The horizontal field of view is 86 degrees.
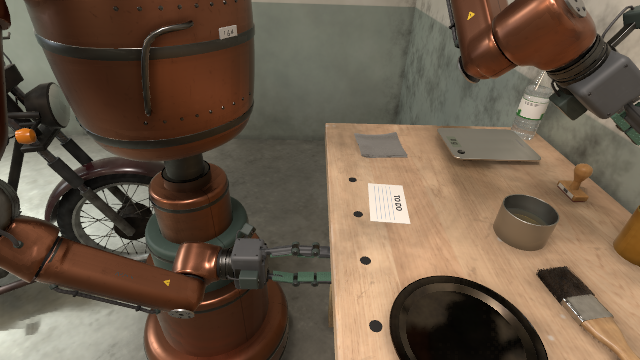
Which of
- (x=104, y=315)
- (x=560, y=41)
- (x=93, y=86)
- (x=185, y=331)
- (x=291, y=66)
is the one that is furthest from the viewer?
(x=291, y=66)

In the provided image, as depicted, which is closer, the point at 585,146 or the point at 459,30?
the point at 459,30

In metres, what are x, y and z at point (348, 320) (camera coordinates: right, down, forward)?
(0.040, 0.198, 0.484)

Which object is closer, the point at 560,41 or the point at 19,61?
the point at 560,41

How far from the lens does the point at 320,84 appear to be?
8.315 ft

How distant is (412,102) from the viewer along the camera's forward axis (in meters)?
2.28

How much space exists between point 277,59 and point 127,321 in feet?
5.98

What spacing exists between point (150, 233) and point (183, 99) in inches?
19.78

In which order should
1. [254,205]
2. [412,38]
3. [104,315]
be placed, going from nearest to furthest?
[104,315] → [254,205] → [412,38]

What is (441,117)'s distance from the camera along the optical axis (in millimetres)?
1760

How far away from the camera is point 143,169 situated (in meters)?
1.35

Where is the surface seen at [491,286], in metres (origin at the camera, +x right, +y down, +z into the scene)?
(0.269, 0.167, 0.540)

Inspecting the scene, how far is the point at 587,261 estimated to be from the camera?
59.0 cm

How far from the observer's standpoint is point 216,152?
2.59 m

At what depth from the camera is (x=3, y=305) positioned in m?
1.47

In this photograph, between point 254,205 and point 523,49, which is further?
point 254,205

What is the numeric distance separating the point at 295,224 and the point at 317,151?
85.0 centimetres

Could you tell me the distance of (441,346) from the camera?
1.479 feet

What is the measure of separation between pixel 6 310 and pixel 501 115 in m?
2.12

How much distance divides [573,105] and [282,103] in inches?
90.48

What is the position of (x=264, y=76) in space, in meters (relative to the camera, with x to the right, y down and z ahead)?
(-0.403, -0.751, 2.497)

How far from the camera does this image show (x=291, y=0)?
2220mm

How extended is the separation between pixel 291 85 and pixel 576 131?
196.7cm
